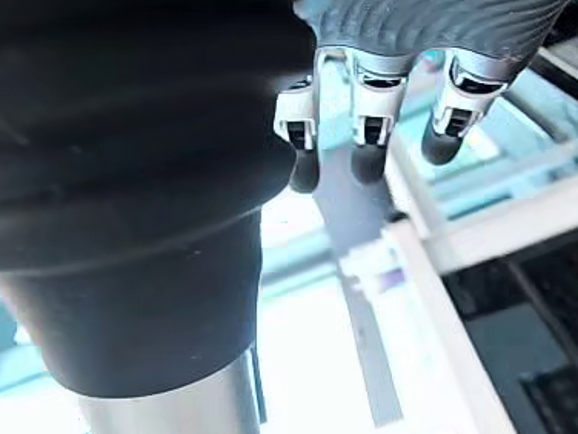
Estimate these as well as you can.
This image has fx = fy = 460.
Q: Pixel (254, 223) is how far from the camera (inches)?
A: About 2.6 inches.
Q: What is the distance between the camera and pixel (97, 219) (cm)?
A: About 5.2 centimetres.
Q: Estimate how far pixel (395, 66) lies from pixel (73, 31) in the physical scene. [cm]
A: About 11.9 centimetres.
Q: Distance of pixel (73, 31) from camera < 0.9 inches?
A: No.
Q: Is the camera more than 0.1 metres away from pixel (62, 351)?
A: No.
